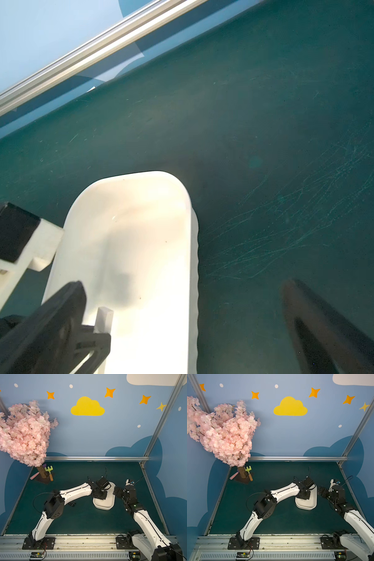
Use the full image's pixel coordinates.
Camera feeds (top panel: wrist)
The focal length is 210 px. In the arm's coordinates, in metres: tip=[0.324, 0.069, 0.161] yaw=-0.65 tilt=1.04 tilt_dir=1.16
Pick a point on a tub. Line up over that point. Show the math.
Tub: pixel (137, 226)
Going straight down, the gripper lands at: (232, 307)
Error right in the image ≈ -0.120 m
Error up in the image ≈ 0.092 m
Image right, in the arm's axes = (cos(yaw), sin(yaw)) = (cos(-0.65), sin(-0.65)) = (0.796, -0.605)
Image up, in the arm's axes = (-sin(yaw), cos(yaw)) = (0.605, 0.796)
Move = error right × image right + error up × image up = -0.120 × (0.796, -0.605) + 0.092 × (0.605, 0.796) = (-0.040, 0.146) m
New position = tip + move = (0.324, 0.069) + (-0.040, 0.146) = (0.284, 0.215) m
Length of the move = √((-0.040)² + 0.146²) = 0.151 m
Lined up to begin with (within 0.02 m)? 0.151 ≥ 0.02, so no
